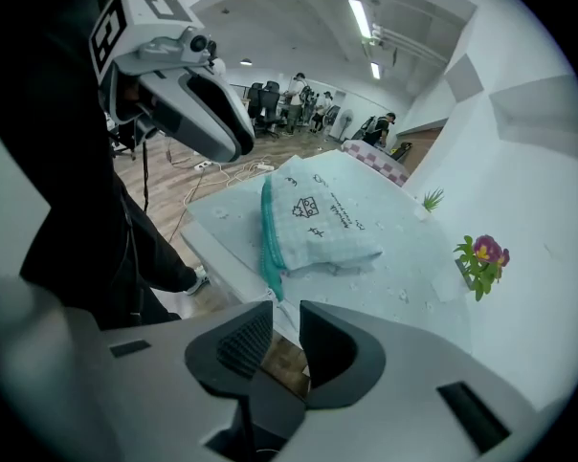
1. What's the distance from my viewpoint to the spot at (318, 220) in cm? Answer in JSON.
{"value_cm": 15.8}
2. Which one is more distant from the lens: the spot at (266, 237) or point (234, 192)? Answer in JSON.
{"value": "point (234, 192)"}
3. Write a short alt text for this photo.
Wrist-camera view of a folded white cloth with a teal edge on a white table, with a gripper in the foreground and people in the background.
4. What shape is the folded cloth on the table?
The folded cloth is roughly rectangular, with soft, rounded edges.
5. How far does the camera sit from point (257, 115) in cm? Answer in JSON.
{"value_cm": 253.1}
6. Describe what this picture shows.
A gripper's dark-tipped jaws face a white table holding a folded white and teal cloth and small plants, while a second gripper-like device is at the upper left and people and office chairs are in the room behind.
